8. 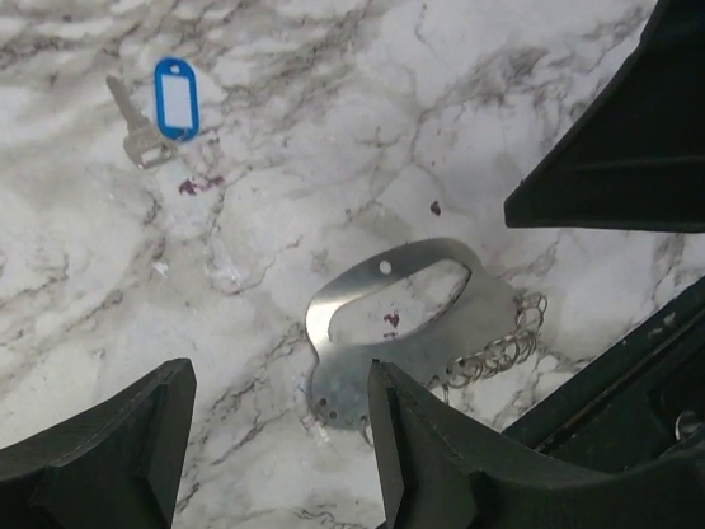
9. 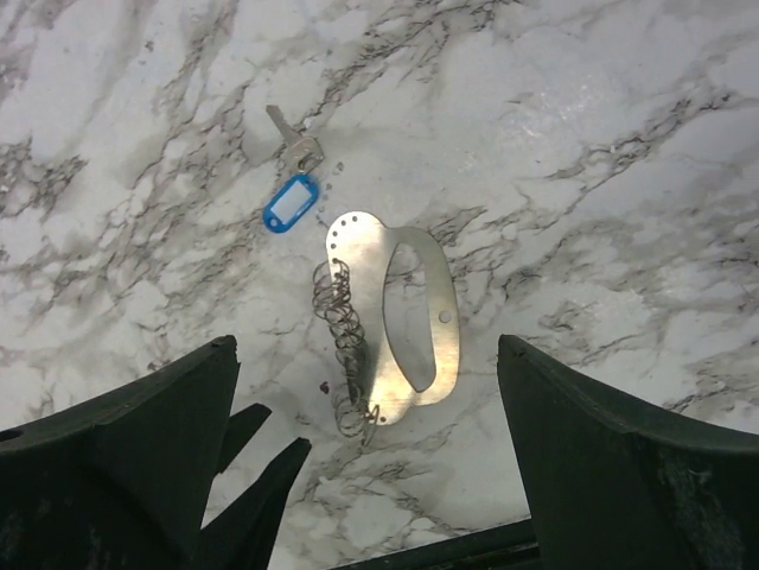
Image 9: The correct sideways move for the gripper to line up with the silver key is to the left.
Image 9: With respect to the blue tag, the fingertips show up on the right side of the frame.
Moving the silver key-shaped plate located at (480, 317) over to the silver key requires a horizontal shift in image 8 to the left.
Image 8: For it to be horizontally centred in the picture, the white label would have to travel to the right.
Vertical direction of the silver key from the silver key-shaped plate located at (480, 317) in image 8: up
